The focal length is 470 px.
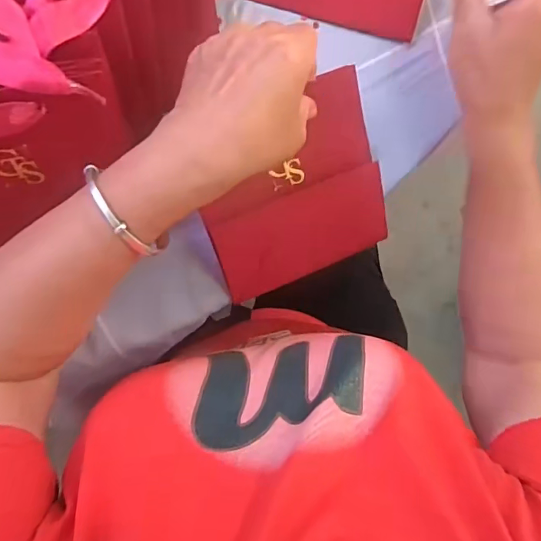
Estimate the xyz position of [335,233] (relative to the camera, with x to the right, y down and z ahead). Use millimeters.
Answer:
(51, -29, 371)

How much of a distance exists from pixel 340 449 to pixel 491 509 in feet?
0.251

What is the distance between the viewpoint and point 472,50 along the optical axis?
329 millimetres

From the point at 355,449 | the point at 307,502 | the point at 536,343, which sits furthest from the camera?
the point at 536,343

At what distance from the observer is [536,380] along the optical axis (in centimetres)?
35.0

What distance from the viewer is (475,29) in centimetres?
32.4

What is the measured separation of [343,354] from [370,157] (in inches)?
5.93

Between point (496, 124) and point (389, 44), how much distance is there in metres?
0.114

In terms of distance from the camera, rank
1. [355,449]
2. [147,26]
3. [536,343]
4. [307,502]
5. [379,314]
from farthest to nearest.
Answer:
[379,314] > [536,343] > [147,26] > [355,449] > [307,502]

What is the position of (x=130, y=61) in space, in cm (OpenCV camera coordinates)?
(-9.1, -13.5, 30.4)

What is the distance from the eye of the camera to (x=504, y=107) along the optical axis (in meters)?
0.331

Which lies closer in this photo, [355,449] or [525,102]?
[355,449]

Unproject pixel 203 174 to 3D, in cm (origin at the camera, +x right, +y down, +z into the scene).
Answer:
(-3.5, -5.0, 24.7)

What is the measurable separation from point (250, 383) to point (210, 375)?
30 millimetres

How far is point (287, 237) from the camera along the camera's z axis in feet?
1.184

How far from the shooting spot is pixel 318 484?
0.787 feet

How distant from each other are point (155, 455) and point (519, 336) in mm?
277

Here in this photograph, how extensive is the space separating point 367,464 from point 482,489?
0.057 meters

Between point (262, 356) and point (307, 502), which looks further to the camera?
point (262, 356)

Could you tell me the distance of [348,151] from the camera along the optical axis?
35.3 cm

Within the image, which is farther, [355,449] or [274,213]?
[274,213]

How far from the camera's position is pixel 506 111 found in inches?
13.03

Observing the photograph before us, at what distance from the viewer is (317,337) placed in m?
0.351
